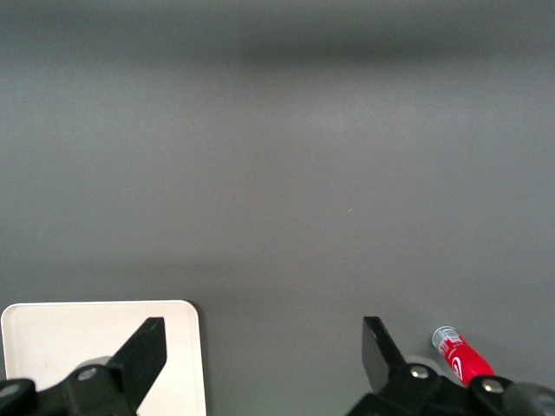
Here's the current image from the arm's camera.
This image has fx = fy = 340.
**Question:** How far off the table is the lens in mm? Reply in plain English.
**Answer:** The lens's height over the table is 591 mm.

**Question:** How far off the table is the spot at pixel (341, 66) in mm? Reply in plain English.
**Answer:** The spot at pixel (341, 66) is 0 mm above the table.

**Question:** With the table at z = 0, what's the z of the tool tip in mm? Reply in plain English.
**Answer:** The tool tip's height over the table is 445 mm.

